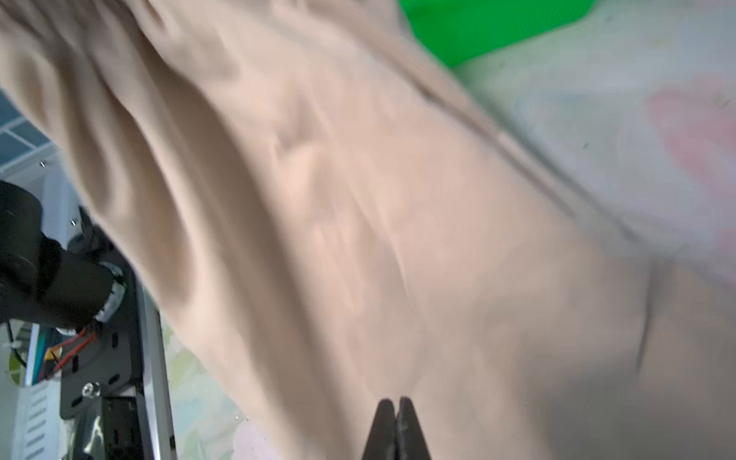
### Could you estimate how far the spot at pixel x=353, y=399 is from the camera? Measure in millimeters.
202

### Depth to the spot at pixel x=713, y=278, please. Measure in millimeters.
219

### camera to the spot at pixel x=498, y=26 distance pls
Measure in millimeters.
345

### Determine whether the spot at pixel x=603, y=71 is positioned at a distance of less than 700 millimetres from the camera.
Yes.

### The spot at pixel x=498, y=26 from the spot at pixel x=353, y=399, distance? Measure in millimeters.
383

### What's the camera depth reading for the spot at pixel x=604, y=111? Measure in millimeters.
312

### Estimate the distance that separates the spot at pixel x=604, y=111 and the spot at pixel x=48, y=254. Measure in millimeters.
528

